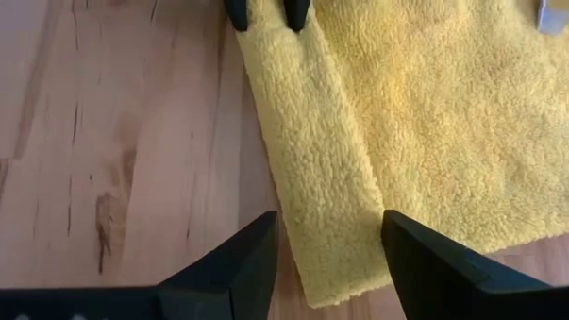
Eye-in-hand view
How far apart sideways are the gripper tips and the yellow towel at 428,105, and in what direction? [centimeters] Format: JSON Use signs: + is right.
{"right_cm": 5.3}
